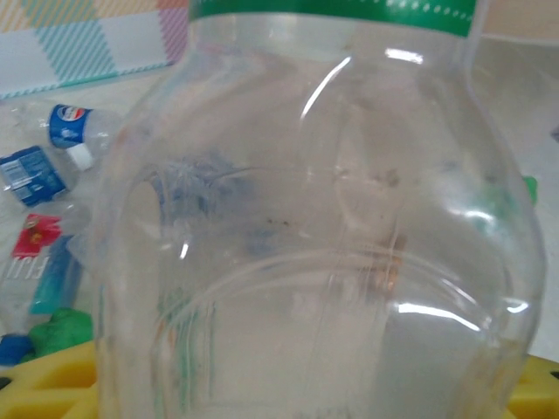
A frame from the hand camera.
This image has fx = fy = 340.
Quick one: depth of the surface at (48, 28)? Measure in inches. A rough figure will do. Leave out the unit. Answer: 19
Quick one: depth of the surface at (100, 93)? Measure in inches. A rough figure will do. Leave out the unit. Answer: 21
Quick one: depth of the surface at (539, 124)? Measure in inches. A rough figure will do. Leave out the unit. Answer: 24
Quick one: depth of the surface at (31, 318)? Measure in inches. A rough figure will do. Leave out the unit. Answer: 12
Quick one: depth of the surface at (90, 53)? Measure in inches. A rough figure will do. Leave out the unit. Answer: 21
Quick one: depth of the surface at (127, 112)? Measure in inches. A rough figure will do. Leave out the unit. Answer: 20
